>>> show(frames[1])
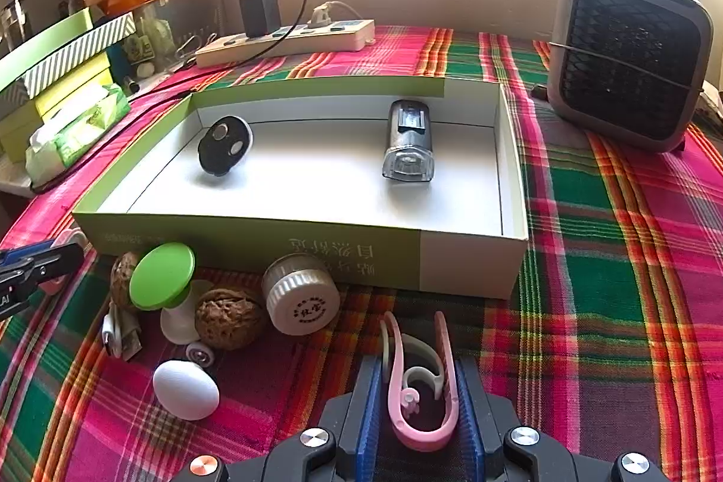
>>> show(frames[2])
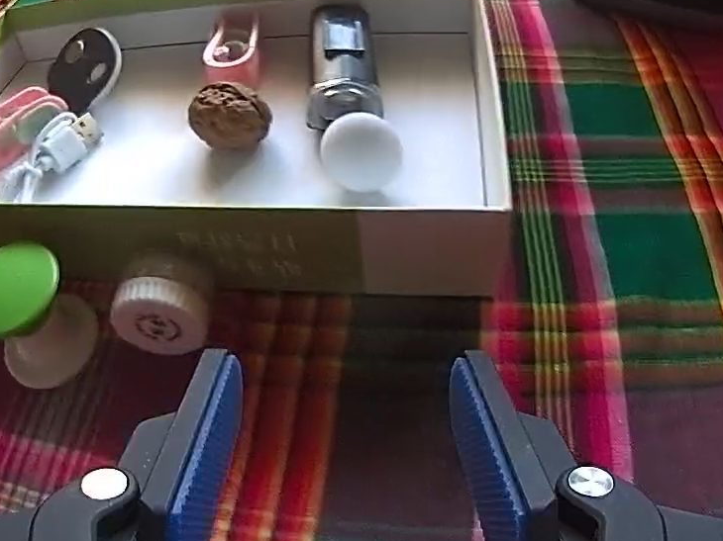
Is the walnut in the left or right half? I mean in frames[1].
Left.
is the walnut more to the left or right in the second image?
Left.
